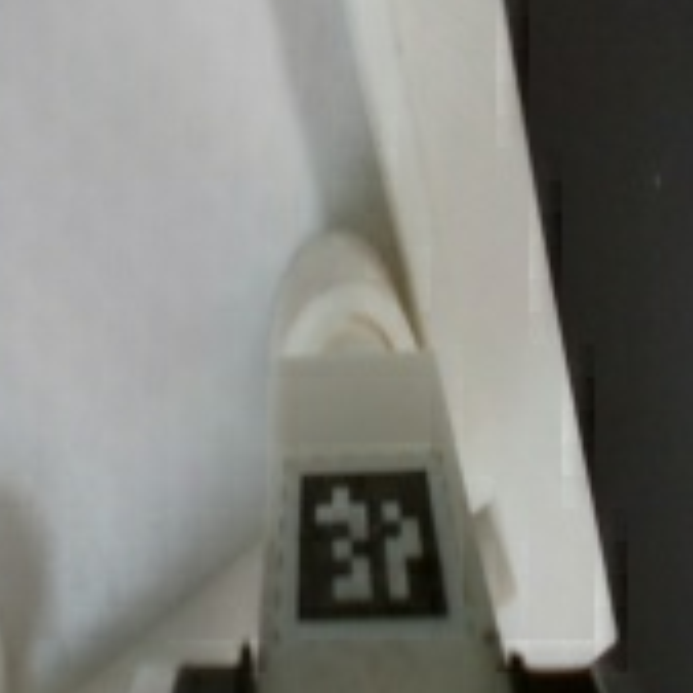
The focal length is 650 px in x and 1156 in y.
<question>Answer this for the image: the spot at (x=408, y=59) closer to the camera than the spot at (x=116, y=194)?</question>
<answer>Yep</answer>
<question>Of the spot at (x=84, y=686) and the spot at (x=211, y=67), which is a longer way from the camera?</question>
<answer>The spot at (x=84, y=686)</answer>
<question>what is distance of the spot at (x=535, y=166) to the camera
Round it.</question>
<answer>6 inches</answer>
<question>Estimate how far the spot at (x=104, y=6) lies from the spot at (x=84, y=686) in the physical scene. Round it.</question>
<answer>4 inches</answer>
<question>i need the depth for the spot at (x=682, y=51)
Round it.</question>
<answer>6 inches</answer>
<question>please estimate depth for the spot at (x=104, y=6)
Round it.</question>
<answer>6 inches</answer>
